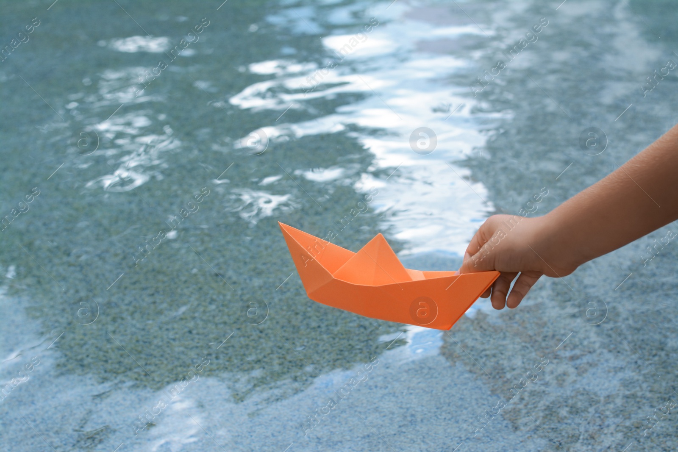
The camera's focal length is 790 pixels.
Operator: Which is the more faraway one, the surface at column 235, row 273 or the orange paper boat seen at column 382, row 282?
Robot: The surface at column 235, row 273
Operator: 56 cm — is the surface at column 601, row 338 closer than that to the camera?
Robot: No
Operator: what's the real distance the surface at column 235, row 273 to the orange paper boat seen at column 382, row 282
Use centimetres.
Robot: Roughly 25.6 cm
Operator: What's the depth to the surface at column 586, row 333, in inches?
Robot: Roughly 32.0 in
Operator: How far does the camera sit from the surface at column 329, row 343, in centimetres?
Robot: Roughly 81.8 cm
